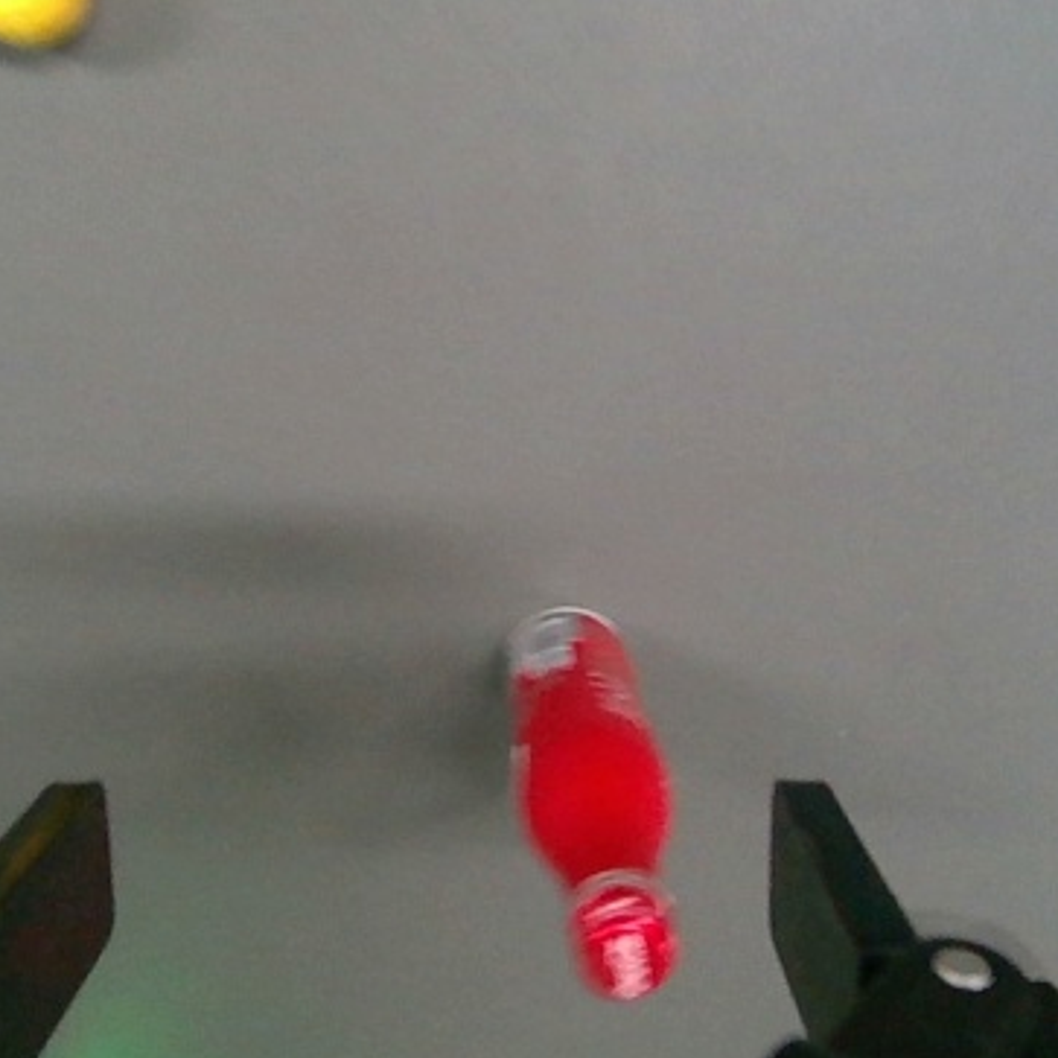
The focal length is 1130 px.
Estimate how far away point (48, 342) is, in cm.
43.1
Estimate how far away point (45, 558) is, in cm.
45.1
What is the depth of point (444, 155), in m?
0.42
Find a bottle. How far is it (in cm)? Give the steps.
Location: (590, 773)
Opposite edges: (521, 807), (669, 801)
Span in pixels = √((669 − 521)² + (807 − 801)²) = 148 px
Real span ≈ 4.6 cm
Depth = focal length × real span ÷ span in pixels = 1130 × 4.6 ÷ 148 = 35.1 cm
